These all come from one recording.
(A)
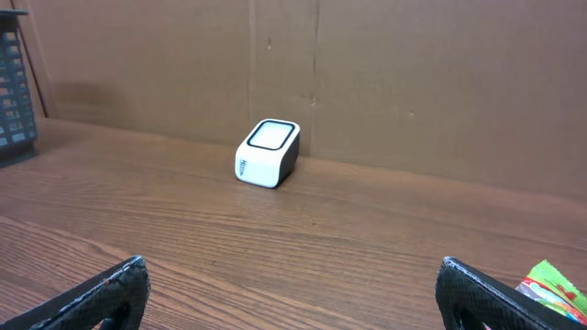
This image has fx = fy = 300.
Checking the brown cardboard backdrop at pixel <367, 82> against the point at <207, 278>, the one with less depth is the point at <207, 278>.
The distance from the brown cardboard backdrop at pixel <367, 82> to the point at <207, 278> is 43.9 cm.
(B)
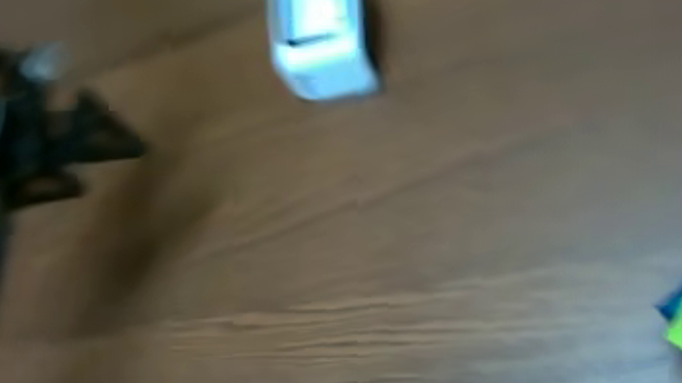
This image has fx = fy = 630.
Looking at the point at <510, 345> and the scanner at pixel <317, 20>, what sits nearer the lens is the point at <510, 345>.
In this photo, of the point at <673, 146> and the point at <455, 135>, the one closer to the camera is the point at <673, 146>.
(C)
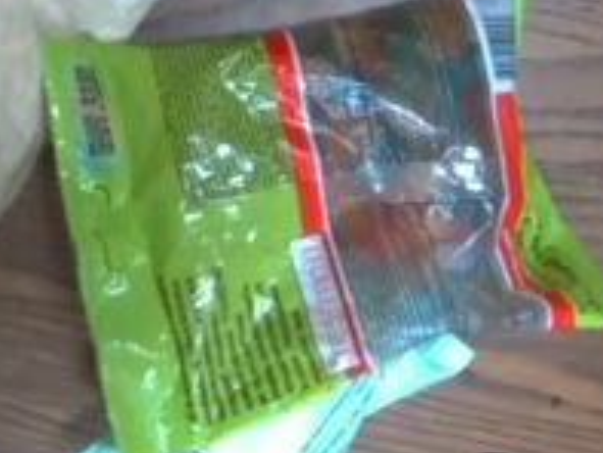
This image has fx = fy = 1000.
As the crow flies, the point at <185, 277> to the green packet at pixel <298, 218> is 4.3 cm.
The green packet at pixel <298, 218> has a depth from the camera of 33.9 cm.
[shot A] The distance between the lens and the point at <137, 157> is 64.0 cm.
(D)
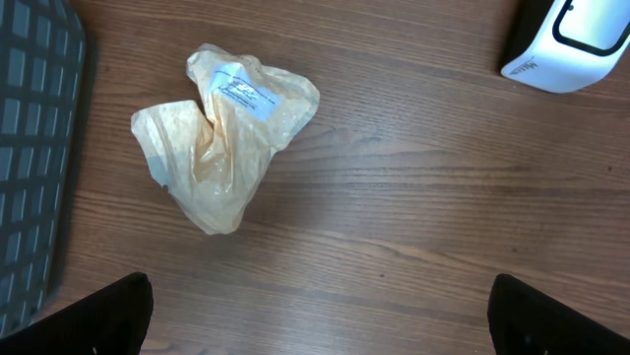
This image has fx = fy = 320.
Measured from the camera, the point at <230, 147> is 31.6 cm away.
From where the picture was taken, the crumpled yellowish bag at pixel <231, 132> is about 31.5 cm away.
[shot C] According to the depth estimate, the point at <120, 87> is 33.5 cm from the camera.
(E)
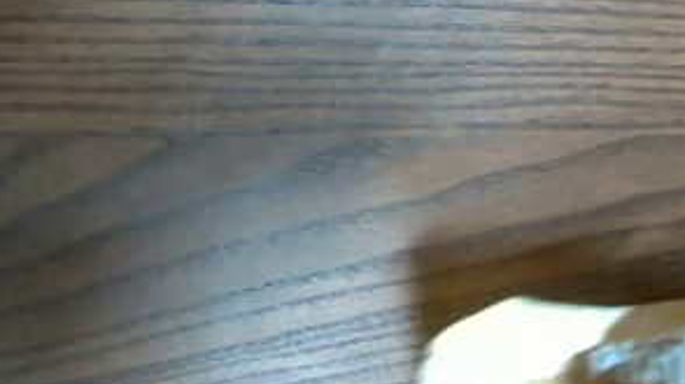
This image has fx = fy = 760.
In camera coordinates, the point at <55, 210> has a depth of 19.5 cm.
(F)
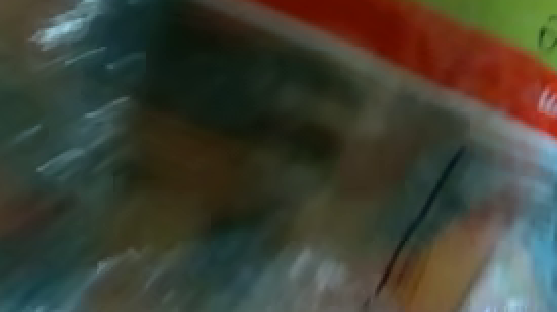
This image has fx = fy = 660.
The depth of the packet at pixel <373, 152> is 10.9 cm.
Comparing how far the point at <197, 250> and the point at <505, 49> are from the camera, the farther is the point at <197, 250>.
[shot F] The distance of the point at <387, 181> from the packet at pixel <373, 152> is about 0.5 cm.
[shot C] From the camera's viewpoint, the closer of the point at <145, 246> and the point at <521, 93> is the point at <145, 246>.
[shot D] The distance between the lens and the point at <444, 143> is 37.9 cm.
